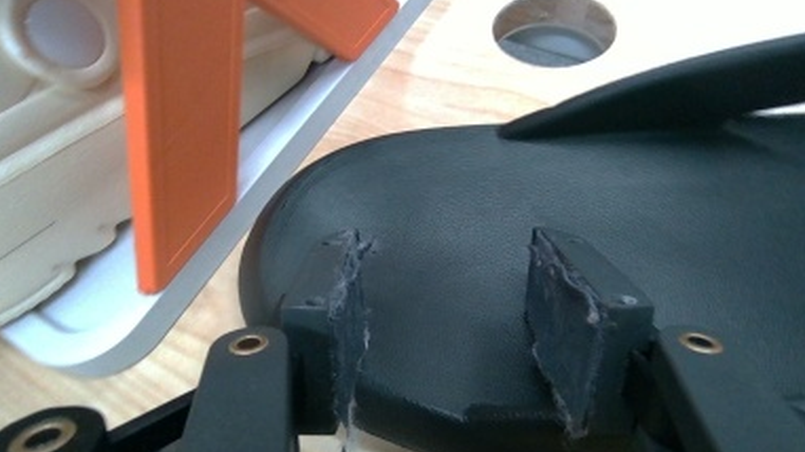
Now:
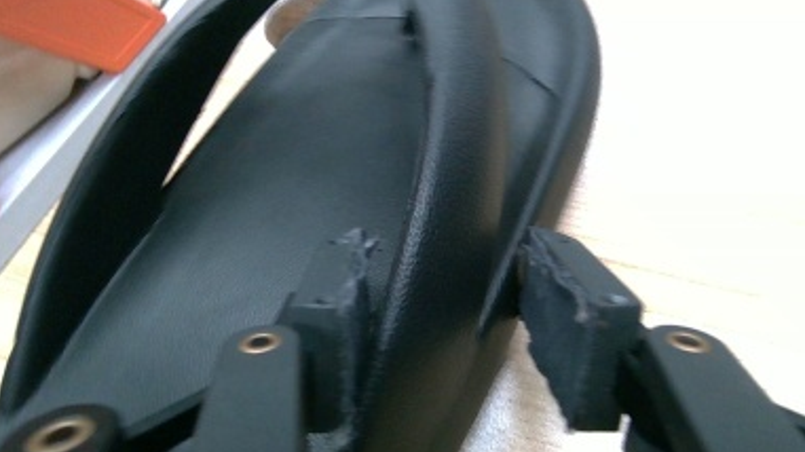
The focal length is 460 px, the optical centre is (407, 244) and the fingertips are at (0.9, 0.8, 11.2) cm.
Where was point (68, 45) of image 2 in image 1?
[321, 27]
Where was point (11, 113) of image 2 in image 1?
[255, 93]
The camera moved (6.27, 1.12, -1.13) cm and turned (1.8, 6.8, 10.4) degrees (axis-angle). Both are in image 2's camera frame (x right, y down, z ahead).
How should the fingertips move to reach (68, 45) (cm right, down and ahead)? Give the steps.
Same point in image 1: (321, 27)
Lens distortion: small
With the camera's turn undone = (321, 27) rotated by (-1.8, -6.8, -10.4) degrees = (227, 62)
Parallax in x = 227 − 68 = 159 px
Pixels from centre = 227 − 407 = -180 px
Depth = (focal length × move right − pixels from centre × move ahead) / parallax = (460 × 6.27 − (-180) × (-1.13)) / 159 = (2884.2 − 203.4) / 159 = 2680.8 / 159 = 16.9 cm
Right of the camera ≈ -12.6 cm
Down from the camera ≈ -7.4 cm
Offset = (right, down, depth) − fingertips = (-12.6, -7.4, 16.9) − (0.9, 0.8, 11.2) = (-13.5, -8.2, 5.7) cm
Between the fingers? no
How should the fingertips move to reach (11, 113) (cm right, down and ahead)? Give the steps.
Same point in image 1: (255, 93)
Lens distortion: small
With the camera's turn undone = (255, 93) rotated by (-1.8, -6.8, -10.4) degrees = (169, 138)
Parallax in x = 169 − 11 = 158 px
Pixels from centre = 169 − 407 = -238 px
Depth = (focal length × move right − pixels from centre × move ahead) / parallax = (460 × 6.27 − (-238) × (-1.13)) / 158 = (2884.2 − 268.94) / 158 = 2615.26 / 158 = 16.6 cm
Right of the camera ≈ -14.5 cm
Down from the camera ≈ -4.8 cm
Offset = (right, down, depth) − fingertips = (-14.5, -4.8, 16.6) − (0.9, 0.8, 11.2) = (-15.4, -5.6, 5.4) cm
Between the fingers? no
